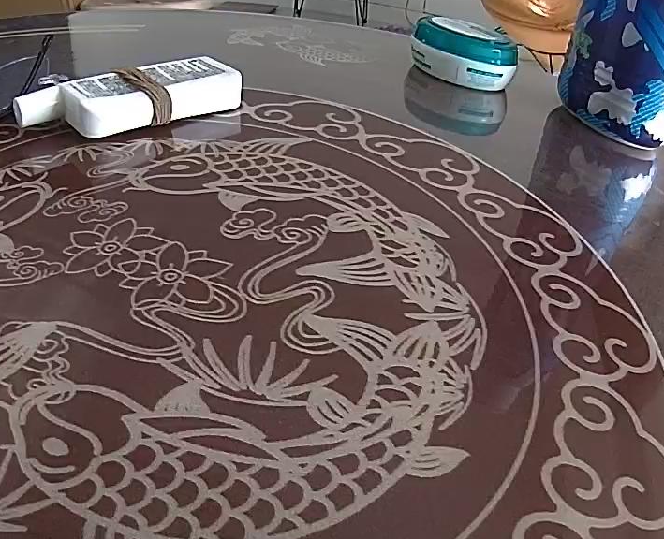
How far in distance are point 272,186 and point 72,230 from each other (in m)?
0.079

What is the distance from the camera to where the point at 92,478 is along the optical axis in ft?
0.391

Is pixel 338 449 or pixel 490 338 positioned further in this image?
pixel 490 338

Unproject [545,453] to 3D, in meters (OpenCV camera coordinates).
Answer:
(0.060, 0.046, 0.145)

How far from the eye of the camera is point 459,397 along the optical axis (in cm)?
15.6

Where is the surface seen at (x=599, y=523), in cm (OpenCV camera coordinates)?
(7.4, 6.0, 13.0)

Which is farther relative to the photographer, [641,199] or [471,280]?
[641,199]

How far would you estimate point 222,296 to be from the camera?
17.4 centimetres

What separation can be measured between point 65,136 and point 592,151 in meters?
0.294

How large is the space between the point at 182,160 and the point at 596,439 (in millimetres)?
190

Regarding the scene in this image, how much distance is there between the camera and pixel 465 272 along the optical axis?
202 millimetres

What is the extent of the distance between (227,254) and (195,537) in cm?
10.1

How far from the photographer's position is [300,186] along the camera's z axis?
0.232 meters

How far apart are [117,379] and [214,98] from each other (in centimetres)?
17.4

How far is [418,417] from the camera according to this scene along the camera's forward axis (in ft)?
0.486

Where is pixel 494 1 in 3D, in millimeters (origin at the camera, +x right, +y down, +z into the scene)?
(541, -883, 1667)

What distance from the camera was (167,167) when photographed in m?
0.235

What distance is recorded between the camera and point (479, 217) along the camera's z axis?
9.21 inches

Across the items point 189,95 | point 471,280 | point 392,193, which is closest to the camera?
point 471,280

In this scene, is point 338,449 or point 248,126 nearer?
point 338,449

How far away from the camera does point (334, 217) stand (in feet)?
0.710

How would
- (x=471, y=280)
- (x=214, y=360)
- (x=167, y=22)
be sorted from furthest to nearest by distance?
(x=167, y=22)
(x=471, y=280)
(x=214, y=360)

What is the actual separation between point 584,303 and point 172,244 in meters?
0.149
